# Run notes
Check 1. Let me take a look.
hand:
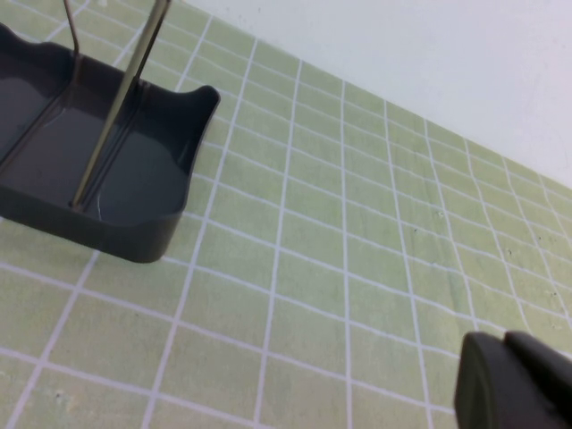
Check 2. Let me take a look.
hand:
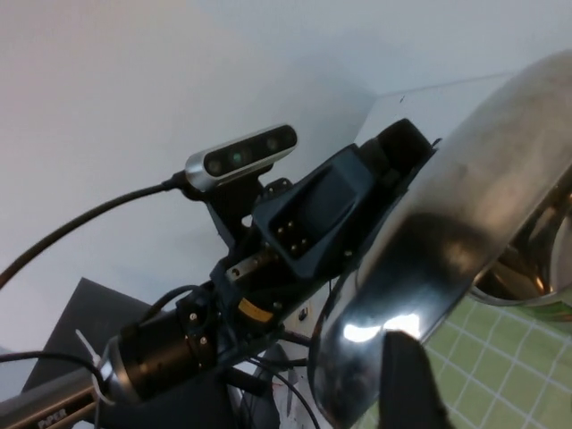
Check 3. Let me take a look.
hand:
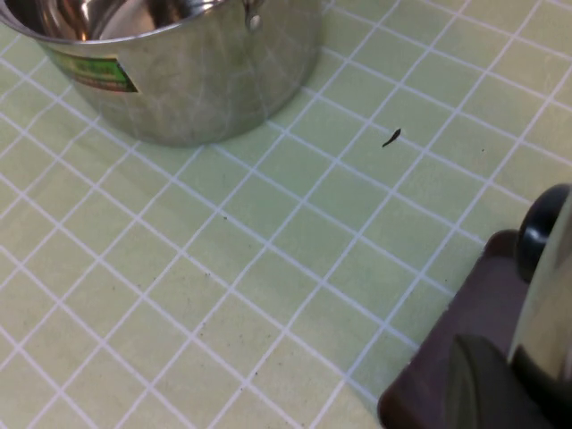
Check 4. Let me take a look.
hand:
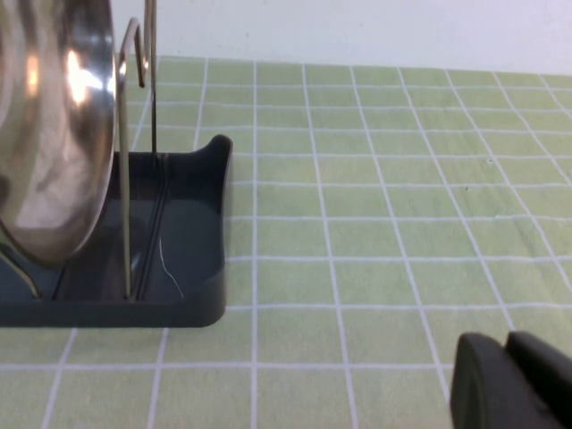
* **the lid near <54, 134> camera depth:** 11.0 in
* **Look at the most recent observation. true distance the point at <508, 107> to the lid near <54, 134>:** 15.3 in
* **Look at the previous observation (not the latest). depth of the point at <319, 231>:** 14.9 in
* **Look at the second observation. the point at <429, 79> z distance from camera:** 37.6 in
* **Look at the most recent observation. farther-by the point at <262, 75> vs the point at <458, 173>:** 3.4 in
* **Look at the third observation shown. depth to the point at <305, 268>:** 14.5 in
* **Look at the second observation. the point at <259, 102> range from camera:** 42.6 in
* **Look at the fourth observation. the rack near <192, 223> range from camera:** 14.0 in
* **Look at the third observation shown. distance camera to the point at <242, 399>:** 13.4 in
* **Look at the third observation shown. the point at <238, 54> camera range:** 13.4 in
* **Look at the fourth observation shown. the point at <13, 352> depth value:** 10.8 in
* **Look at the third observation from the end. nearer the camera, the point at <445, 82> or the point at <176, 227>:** the point at <445, 82>
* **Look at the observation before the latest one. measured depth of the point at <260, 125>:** 16.3 in
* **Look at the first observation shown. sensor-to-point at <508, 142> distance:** 22.2 in
